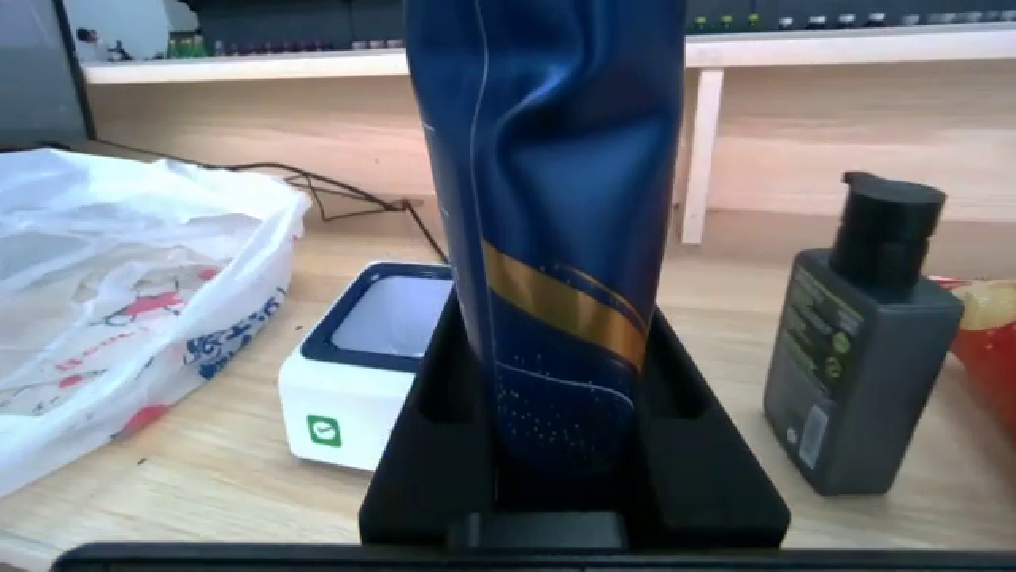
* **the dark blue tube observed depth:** 2 inches
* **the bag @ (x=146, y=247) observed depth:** 19 inches
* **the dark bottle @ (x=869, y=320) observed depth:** 8 inches
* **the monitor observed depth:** 24 inches
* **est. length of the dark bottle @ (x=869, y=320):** 6 inches
